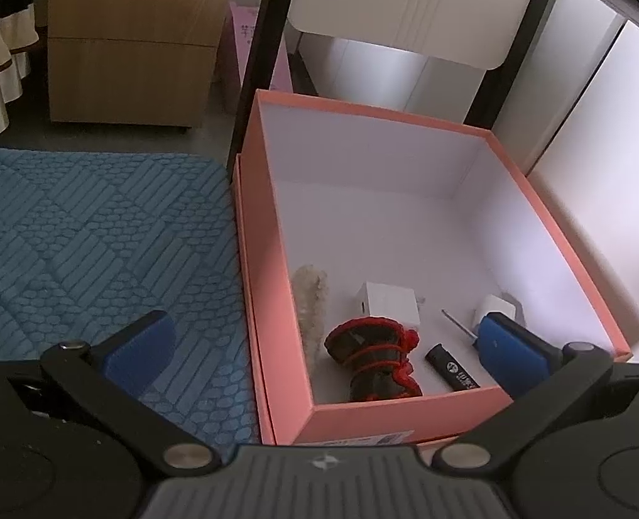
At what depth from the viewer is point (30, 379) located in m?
0.080

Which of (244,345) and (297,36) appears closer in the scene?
(244,345)

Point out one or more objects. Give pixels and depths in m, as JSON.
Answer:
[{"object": "blue patterned cover", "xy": [46, 240], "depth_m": 0.411}, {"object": "pink box", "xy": [549, 221], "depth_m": 0.468}, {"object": "small black stick", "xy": [453, 367], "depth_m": 0.438}]

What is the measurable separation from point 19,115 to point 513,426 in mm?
1315

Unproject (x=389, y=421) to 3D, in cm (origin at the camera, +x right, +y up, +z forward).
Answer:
(4.6, -11.0, 30.1)

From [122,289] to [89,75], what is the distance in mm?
795

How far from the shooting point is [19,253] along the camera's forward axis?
0.393 metres

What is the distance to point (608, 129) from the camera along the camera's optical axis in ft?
1.483

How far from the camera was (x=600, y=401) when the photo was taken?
81mm

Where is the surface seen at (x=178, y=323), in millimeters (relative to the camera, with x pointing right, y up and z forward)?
(-124, -59, 403)

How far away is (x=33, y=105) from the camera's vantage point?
3.439 ft

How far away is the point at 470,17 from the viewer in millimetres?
486

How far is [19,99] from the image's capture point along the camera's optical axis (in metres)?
1.034

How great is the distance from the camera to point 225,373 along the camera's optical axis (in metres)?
0.385

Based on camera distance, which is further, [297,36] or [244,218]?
[297,36]

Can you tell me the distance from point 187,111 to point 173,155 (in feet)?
2.180

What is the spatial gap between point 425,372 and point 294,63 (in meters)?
1.285

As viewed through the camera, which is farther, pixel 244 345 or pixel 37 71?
pixel 37 71
